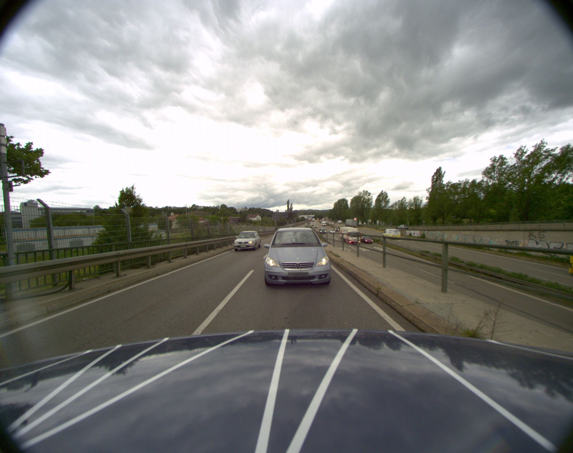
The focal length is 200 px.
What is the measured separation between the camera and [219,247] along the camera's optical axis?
655 inches

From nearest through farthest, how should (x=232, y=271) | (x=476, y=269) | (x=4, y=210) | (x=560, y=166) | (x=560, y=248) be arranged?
(x=4, y=210)
(x=232, y=271)
(x=476, y=269)
(x=560, y=248)
(x=560, y=166)

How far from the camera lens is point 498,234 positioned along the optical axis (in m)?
33.4

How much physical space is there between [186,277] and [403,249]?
120ft

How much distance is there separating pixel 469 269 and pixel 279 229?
178 feet

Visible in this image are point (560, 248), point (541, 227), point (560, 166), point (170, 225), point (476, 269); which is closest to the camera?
point (170, 225)

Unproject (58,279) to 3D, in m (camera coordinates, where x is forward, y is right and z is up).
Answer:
(4.52, -5.13, -1.15)

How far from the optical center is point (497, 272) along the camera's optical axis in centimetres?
1916

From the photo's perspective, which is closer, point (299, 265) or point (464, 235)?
point (299, 265)

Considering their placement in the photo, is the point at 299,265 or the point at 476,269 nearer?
the point at 299,265

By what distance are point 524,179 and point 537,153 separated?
7.75 m

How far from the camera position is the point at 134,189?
10.9 meters

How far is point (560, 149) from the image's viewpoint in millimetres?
37546

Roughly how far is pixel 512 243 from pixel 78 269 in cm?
4808

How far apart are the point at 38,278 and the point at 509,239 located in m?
48.6

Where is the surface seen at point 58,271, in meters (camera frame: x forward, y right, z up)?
(4.52, -5.15, -0.95)

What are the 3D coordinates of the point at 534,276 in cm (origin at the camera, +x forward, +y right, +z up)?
(2057, 2524, -487)

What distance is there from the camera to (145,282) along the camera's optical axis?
6479 mm

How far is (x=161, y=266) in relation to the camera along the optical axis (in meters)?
8.74

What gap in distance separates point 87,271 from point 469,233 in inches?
2080

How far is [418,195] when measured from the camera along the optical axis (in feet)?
258

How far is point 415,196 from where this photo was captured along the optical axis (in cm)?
7911

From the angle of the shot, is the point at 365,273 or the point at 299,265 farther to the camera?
the point at 365,273
